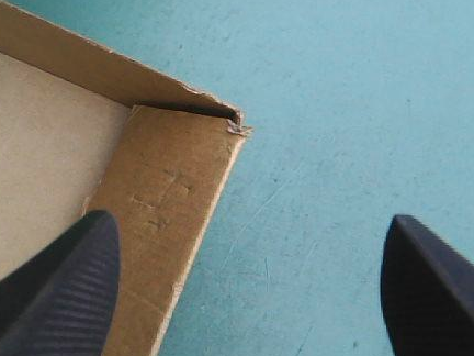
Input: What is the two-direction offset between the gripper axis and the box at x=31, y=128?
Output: Move 13.4 centimetres left and 5.7 centimetres down.
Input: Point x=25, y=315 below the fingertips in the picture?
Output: Yes.
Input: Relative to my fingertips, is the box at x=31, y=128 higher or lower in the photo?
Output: The box at x=31, y=128 is higher in the photo.
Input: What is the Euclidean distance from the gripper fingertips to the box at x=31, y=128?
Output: 25.3 centimetres, roughly.
